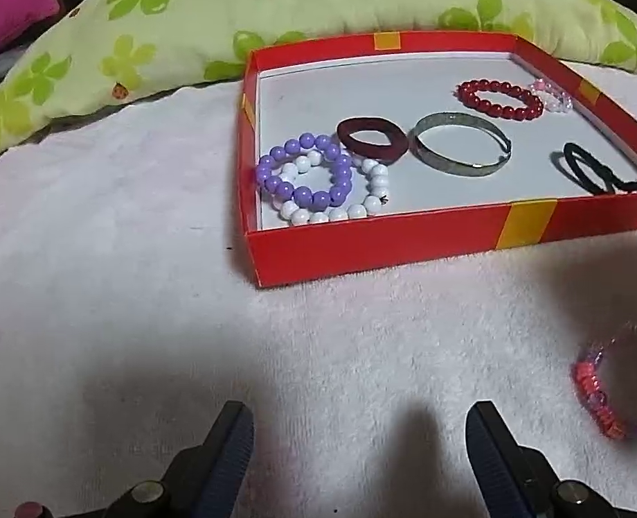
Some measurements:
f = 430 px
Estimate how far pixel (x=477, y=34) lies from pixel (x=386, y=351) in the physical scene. Around 13.9 inches.
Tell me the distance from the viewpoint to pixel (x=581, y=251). Around 7.4 inches.
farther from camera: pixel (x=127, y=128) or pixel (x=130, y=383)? Pixel (x=127, y=128).
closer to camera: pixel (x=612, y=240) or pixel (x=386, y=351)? Pixel (x=386, y=351).
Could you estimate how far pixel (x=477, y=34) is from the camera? Around 14.2 inches.
